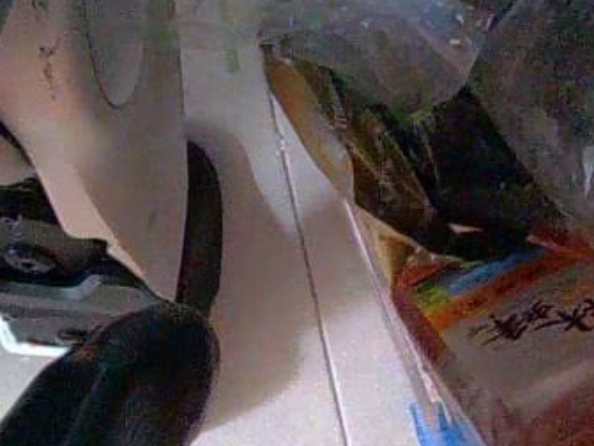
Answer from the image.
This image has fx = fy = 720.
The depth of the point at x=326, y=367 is 58.2 centimetres.
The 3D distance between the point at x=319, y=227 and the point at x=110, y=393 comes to 52.6 centimetres.
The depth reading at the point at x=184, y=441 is 9.6 centimetres.
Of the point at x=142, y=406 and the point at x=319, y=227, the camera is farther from the point at x=319, y=227.
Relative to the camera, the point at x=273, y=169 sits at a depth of 61.3 centimetres.
